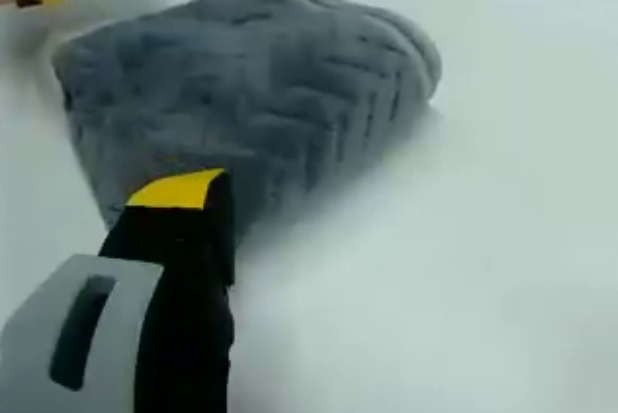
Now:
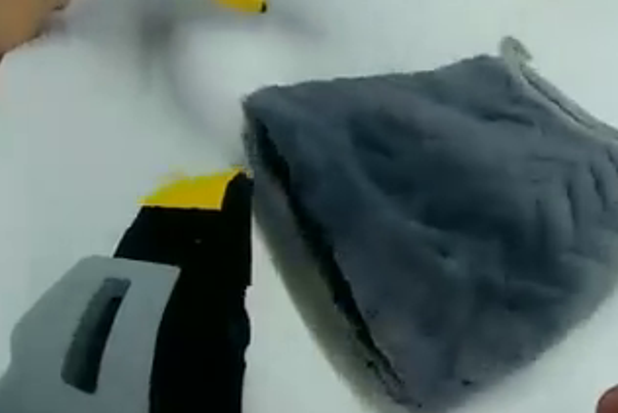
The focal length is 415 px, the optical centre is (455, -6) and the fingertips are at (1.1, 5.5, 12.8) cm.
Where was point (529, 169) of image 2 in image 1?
[242, 47]
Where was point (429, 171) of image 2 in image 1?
[161, 69]
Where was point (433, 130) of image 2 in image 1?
[174, 38]
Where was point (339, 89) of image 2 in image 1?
[118, 28]
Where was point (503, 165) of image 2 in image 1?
[220, 49]
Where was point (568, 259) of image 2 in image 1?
[266, 120]
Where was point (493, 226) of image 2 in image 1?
[202, 100]
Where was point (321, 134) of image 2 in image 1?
[97, 63]
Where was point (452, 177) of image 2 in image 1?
[177, 69]
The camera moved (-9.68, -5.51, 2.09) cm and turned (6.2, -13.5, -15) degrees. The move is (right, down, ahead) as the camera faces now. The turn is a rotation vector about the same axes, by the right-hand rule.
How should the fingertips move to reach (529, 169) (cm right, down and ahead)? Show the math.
Match in image 1: (242, 47)
Lens distortion: too large to triangulate
Depth ~ 17.4 cm
Right of the camera ~ 3.3 cm
Down from the camera ~ 7.9 cm
From the fingertips = (right, down, depth) - fingertips = (3.3, 7.9, 17.4) - (1.1, 5.5, 12.8) = (2.2, 2.4, 4.6) cm
Between the fingers? no
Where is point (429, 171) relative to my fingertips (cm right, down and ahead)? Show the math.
Match in image 1: (161, 69)
Lens distortion: too large to triangulate
Depth ~ 17.4 cm
Right of the camera ~ -1.2 cm
Down from the camera ~ 7.9 cm
From the fingertips = (right, down, depth) - fingertips = (-1.2, 7.9, 17.4) - (1.1, 5.5, 12.8) = (-2.3, 2.4, 4.6) cm
Between the fingers? no
